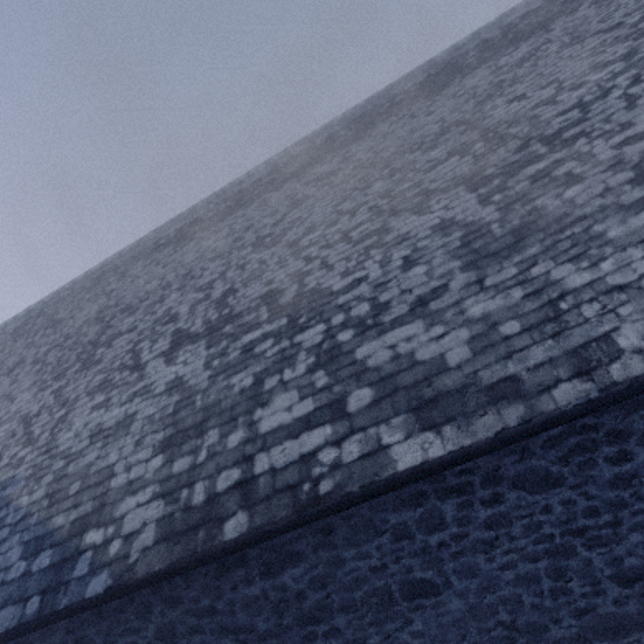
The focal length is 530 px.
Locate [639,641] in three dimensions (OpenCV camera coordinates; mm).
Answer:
(2868, 2855, 5020)

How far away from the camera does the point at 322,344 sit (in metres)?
7.22

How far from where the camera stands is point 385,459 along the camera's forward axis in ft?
18.1

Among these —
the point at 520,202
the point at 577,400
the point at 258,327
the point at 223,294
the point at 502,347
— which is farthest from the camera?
the point at 223,294

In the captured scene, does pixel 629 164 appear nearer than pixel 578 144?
Yes

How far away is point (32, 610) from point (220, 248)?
685cm

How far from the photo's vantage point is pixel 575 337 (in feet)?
17.1

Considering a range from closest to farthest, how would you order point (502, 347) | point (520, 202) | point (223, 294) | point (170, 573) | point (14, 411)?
point (502, 347)
point (170, 573)
point (520, 202)
point (223, 294)
point (14, 411)

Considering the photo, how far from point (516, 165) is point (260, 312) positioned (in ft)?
14.8

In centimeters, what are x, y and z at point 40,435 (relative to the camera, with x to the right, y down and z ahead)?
(-511, 201, 976)

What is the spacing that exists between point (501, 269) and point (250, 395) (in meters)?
3.67

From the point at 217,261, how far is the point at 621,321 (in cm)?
771

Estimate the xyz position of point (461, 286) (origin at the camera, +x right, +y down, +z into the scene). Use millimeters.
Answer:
(1729, -466, 6540)

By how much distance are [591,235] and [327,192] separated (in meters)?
5.48

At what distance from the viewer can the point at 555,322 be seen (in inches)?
215

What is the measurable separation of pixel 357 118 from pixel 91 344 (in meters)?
7.64

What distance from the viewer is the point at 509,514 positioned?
5260mm

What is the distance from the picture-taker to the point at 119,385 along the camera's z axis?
9.42 metres

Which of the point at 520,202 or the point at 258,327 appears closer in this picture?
the point at 520,202

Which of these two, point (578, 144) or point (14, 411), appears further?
point (14, 411)

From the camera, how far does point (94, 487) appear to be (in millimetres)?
7897

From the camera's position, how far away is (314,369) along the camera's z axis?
6970 millimetres

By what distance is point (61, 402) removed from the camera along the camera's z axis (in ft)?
33.4
